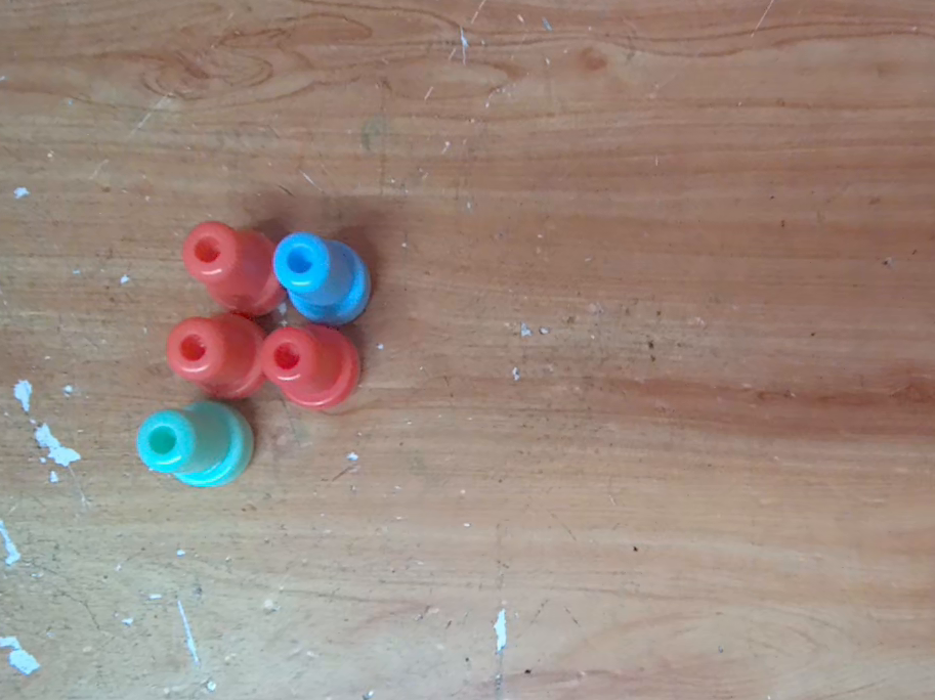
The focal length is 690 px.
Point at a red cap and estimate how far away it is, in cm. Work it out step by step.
Position in the image: (228, 255)
Edges: (226, 307), (243, 229)
Size in the image = √((243 − 226)² + (307 − 229)²) = 80 px
Actual size ≈ 2.4 cm
Depth = focal length × actual size / size in the image = 690 × 2.4 / 80 = 20.7 cm
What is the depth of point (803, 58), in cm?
25.3
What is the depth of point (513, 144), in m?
0.248
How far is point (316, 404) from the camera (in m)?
0.228
